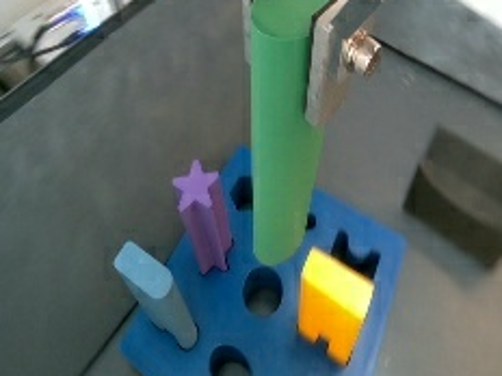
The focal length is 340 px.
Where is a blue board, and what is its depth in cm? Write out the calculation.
Location: (295, 374)
Edges: (171, 257), (373, 371)
Size in the image = √((373 − 171)² + (371 − 257)²) = 232 px
Real size ≈ 23.0 cm
Depth = focal length × real size ÷ size in the image = 340 × 23.0 ÷ 232 = 33.7 cm
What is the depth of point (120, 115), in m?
0.41
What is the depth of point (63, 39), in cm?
59.9
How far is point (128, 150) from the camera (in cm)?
41.1
